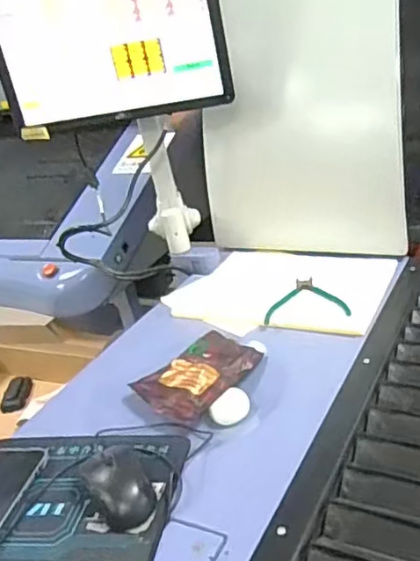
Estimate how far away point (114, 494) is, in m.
0.557
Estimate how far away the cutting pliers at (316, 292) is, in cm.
89.6
